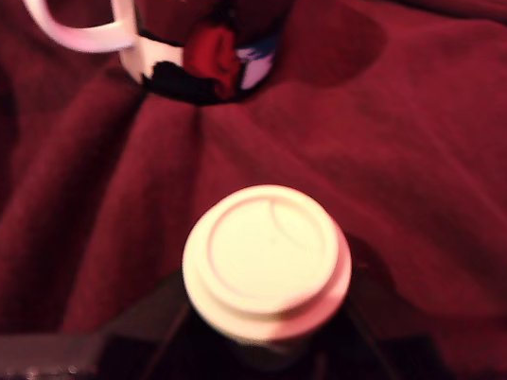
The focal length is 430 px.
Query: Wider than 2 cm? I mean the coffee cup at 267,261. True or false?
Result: true
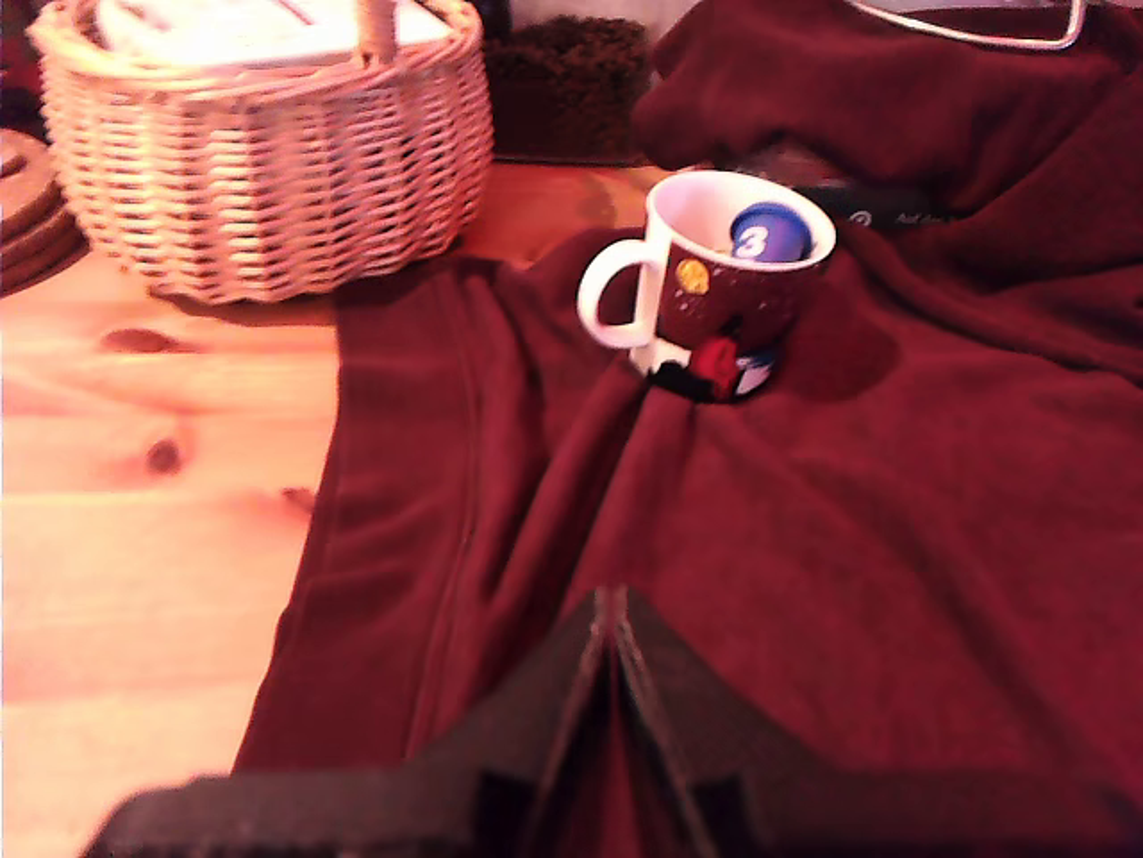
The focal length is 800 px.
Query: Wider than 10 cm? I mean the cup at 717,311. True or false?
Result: false
